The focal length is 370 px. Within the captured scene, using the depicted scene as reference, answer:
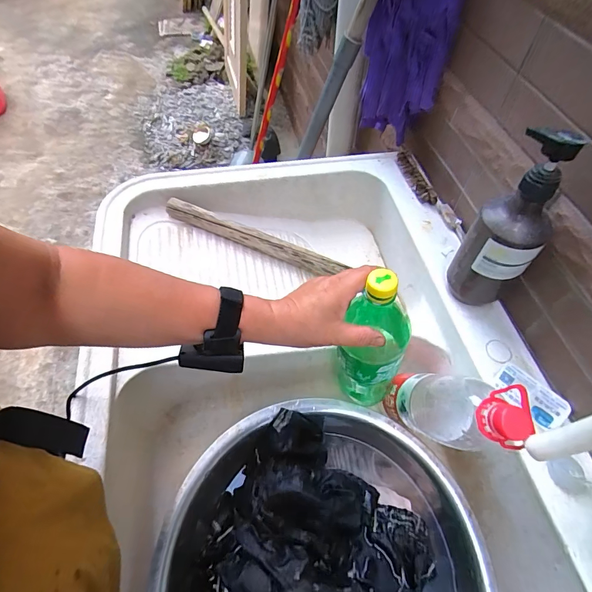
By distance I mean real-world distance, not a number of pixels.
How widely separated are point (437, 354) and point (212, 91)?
7.507ft

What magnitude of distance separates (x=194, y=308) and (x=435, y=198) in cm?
50.8

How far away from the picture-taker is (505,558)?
0.514 metres

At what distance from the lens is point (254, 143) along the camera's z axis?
6.475 ft

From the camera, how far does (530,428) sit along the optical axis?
348mm

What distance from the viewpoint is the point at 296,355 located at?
567 mm

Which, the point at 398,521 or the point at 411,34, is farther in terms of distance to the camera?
the point at 411,34

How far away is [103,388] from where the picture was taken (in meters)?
0.461

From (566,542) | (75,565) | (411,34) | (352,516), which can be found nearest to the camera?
(75,565)

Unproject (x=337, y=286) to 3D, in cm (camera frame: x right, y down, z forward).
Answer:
(4.2, -0.9, 37.4)

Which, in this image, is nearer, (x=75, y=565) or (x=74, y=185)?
(x=75, y=565)

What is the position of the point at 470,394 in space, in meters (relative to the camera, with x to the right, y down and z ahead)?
(0.191, 0.108, 0.409)

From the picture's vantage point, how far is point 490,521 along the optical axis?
1.724ft

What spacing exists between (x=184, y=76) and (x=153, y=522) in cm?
272.0

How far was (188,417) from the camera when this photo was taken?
0.624 metres

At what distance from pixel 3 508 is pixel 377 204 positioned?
26.58 inches

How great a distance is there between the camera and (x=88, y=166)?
6.593ft

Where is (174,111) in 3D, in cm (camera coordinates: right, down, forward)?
(-73.3, -110.9, 217.8)

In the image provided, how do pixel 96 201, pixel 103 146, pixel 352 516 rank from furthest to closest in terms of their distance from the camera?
pixel 103 146
pixel 96 201
pixel 352 516

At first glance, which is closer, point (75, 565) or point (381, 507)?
point (75, 565)

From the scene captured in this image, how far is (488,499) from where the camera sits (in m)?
0.529

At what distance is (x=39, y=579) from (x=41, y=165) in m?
2.416

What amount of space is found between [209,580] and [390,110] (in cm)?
83.4
